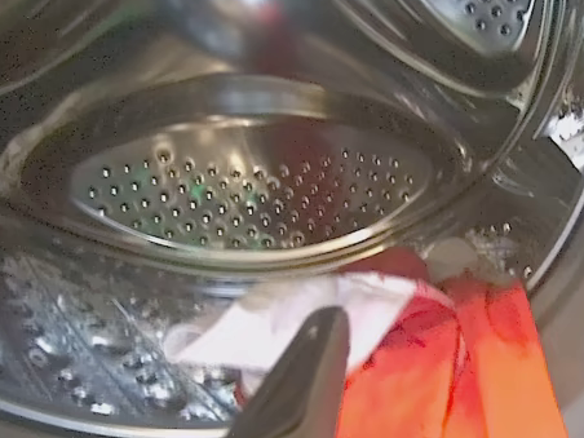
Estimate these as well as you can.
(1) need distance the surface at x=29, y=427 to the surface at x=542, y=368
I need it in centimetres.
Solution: ~21.3 centimeters
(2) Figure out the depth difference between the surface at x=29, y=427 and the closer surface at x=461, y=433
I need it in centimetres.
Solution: ~7.8 centimeters
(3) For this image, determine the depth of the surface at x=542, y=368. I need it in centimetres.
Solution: ~21.1 centimeters
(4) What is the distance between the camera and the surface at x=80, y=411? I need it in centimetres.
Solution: ~32.1 centimeters
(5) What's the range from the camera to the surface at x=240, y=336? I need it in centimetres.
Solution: ~29.2 centimeters
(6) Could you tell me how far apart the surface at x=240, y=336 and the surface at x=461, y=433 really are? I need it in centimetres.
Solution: ~11.0 centimeters
